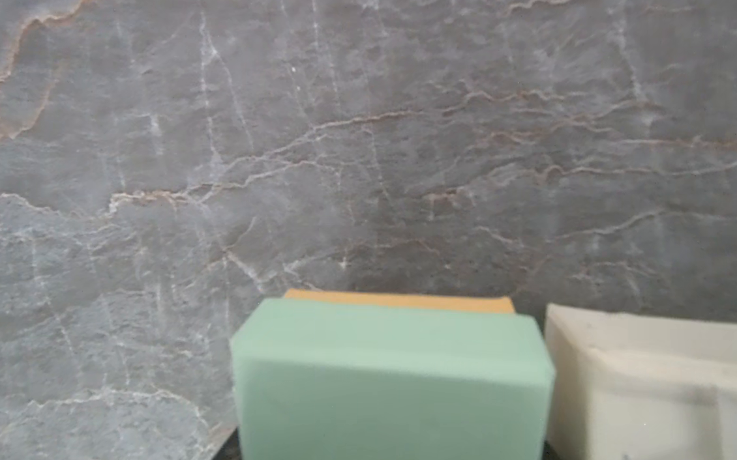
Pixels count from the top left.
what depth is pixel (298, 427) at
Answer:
7.5 centimeters
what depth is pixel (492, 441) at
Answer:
7.0 centimeters
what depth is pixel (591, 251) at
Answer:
11.1 centimeters
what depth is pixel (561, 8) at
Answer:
10.8 centimeters
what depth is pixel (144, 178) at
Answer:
13.5 centimeters
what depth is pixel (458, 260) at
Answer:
11.8 centimeters
